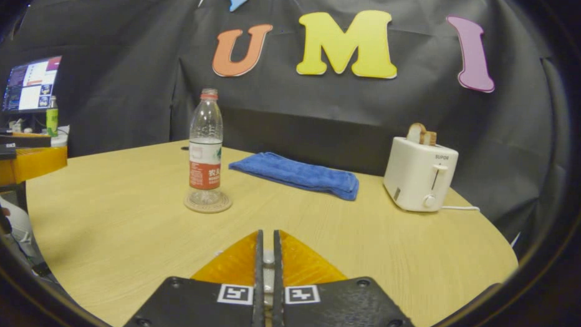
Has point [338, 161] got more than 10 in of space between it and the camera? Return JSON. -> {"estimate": true}
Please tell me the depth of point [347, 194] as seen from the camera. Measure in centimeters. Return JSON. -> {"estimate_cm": 45.6}
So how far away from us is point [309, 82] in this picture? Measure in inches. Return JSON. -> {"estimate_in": 25.3}
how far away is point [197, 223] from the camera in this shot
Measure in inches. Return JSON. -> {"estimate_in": 11.3}
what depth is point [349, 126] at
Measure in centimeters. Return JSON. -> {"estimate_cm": 61.8}
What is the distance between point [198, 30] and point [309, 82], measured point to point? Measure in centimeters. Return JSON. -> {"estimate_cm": 77.9}
